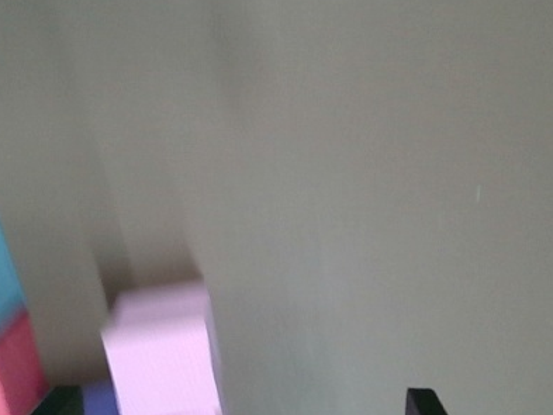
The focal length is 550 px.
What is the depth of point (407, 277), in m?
0.389
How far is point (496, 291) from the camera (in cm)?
39.9
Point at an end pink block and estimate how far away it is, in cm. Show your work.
Position in the image: (156, 341)
Opposite edges: (111, 367), (212, 349)
Size in pixels = √((212 − 111)² + (367 − 349)²) = 103 px
Actual size ≈ 6.0 cm
Depth = focal length × actual size ÷ size in pixels = 550 × 6.0 ÷ 103 = 32.0 cm
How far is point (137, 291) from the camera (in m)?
0.370
